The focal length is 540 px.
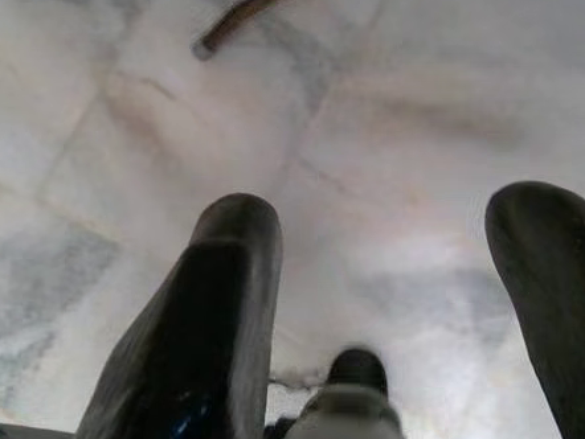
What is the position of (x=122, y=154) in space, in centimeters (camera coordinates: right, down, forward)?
(-22.0, -8.6, 70.2)

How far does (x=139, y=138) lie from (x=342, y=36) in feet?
0.964

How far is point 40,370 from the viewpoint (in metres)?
0.680

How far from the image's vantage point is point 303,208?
65.2cm

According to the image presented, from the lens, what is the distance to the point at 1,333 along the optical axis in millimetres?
694

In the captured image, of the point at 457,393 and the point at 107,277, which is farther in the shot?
the point at 107,277

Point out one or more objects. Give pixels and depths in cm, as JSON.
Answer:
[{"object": "pale marble floor", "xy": [94, 78], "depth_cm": 73.1}]

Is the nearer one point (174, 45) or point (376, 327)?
point (376, 327)

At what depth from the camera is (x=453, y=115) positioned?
64.0cm

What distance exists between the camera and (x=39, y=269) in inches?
27.46

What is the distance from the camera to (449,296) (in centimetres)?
61.5

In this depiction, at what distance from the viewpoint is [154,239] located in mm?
678

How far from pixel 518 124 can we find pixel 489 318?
0.233 m

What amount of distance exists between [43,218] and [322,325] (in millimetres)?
386

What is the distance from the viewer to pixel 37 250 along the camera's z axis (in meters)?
0.701

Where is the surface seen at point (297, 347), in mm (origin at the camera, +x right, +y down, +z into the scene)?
(6, 149, 633)

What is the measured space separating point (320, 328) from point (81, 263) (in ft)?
1.026
